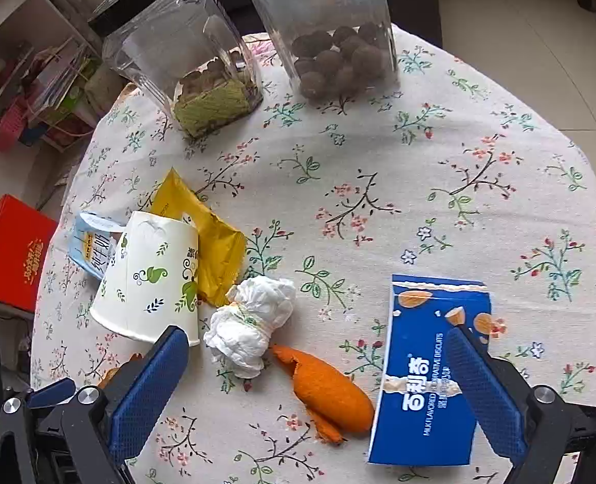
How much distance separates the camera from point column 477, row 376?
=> 8.2cm
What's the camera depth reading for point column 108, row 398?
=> 7.1cm
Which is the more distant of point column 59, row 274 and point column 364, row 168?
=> point column 59, row 274
